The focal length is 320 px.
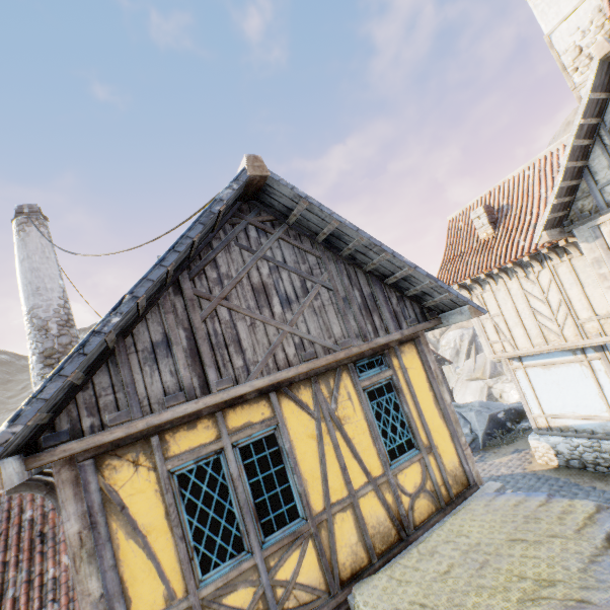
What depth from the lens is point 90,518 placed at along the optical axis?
3.32 meters

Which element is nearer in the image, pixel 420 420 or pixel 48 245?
pixel 420 420

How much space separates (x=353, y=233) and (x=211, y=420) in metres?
3.38

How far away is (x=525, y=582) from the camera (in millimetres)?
3417

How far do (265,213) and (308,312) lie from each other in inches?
67.9

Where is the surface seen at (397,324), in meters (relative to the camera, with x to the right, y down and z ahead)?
(1.62, 0.35, 5.72)

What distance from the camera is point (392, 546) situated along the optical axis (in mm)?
4720

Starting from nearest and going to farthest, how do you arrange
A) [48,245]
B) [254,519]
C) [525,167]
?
[254,519] → [48,245] → [525,167]

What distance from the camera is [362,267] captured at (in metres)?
5.70

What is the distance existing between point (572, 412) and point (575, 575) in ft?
30.5

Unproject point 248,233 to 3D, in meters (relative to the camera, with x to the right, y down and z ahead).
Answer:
(-0.86, -1.09, 4.94)

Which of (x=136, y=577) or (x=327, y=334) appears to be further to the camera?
(x=327, y=334)

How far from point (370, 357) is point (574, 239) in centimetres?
711

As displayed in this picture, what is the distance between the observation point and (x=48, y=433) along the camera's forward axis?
3211mm

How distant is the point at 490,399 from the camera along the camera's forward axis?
125 ft

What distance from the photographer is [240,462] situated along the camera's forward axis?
4.16 meters

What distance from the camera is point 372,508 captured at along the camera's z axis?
4.76m

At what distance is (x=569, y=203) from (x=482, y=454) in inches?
414

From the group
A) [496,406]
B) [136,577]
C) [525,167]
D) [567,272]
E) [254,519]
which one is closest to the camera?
[136,577]

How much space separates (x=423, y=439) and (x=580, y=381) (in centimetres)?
797

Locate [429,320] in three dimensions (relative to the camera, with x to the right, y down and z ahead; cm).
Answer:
(228, 29, 602)

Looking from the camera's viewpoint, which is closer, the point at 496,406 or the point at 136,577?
the point at 136,577

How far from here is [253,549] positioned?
3908 millimetres
